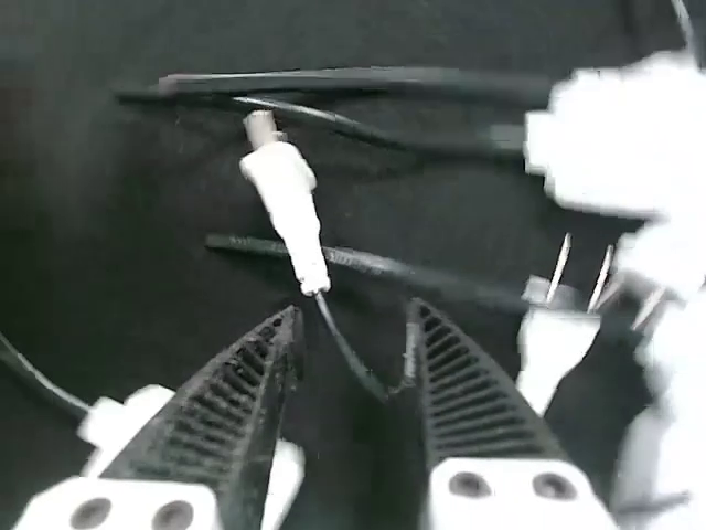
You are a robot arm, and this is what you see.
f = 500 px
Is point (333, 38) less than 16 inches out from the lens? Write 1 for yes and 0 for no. 1
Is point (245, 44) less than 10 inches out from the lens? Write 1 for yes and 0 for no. 1
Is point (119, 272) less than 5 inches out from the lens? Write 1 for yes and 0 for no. 0
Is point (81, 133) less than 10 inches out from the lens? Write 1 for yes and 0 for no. 1
